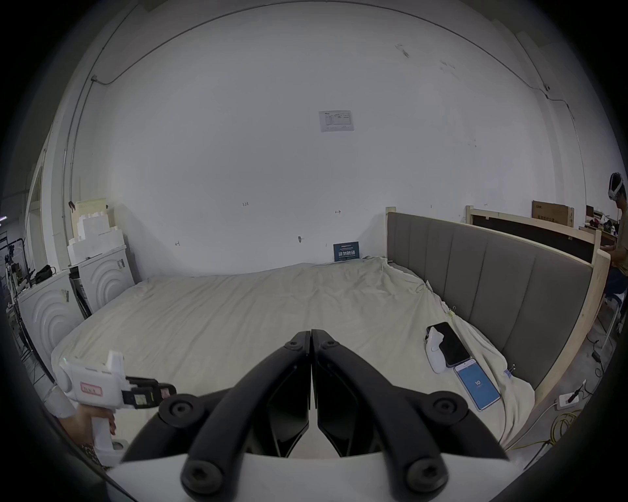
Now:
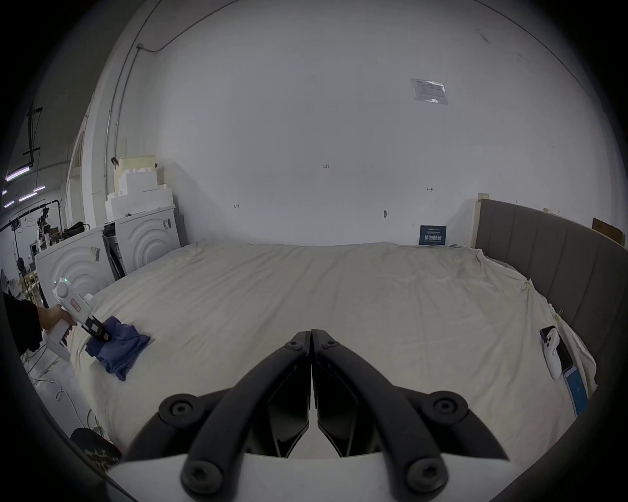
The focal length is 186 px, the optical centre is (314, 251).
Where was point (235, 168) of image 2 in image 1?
[173, 210]
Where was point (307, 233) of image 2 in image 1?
[237, 263]
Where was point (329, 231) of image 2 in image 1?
[255, 259]
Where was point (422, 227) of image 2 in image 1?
[335, 246]
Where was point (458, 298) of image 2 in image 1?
[344, 307]
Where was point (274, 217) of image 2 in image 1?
[208, 251]
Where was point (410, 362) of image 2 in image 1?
hidden
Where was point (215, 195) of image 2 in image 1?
[159, 235]
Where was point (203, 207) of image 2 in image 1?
[150, 245]
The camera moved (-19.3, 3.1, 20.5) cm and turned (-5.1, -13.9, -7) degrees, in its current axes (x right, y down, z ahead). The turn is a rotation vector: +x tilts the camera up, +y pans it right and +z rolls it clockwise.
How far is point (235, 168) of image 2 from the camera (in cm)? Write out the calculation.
Same point in image 1: (173, 210)
Lens distortion: too large to triangulate
Estimated depth ≈ 113.2 cm
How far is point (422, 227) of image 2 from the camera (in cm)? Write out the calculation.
Same point in image 1: (335, 246)
Lens distortion: too large to triangulate
Estimated depth ≈ 99.0 cm
